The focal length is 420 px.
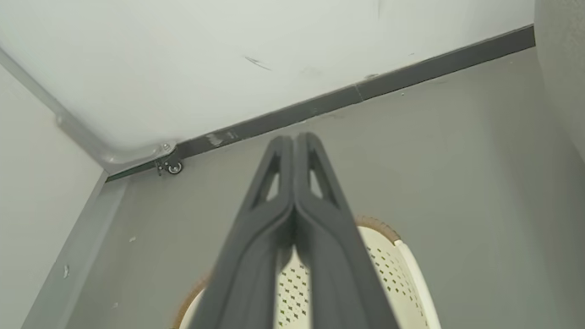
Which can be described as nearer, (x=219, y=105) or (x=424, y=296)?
(x=424, y=296)

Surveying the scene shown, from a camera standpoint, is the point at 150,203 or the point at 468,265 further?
the point at 150,203

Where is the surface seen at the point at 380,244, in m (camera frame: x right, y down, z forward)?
(0.100, 0.091, 0.477)

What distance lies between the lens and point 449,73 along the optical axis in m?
0.853

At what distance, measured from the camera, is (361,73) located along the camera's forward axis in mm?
873

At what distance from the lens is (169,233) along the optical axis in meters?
0.916

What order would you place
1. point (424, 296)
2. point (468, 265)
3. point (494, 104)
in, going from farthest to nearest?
point (494, 104) > point (468, 265) > point (424, 296)

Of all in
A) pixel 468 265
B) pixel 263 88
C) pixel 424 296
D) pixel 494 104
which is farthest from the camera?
pixel 263 88

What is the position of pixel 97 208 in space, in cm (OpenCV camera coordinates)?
(-49.4, 11.2, 102.9)

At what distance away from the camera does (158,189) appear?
3.444ft

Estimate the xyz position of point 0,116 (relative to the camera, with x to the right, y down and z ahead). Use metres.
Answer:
(-0.631, -0.104, 0.861)

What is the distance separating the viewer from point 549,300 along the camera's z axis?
0.522 meters

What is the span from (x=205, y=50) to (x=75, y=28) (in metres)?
0.277

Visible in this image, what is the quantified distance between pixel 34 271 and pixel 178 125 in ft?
1.486

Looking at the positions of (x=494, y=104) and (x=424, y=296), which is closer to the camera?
(x=424, y=296)

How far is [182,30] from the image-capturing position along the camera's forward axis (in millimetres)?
834

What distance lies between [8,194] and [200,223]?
1.318 ft

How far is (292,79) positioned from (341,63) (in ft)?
0.367

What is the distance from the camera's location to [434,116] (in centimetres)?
80.5

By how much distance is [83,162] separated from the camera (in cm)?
102.8

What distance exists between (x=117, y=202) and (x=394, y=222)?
29.71 inches

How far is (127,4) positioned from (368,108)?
20.99 inches

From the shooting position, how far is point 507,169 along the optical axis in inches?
26.15
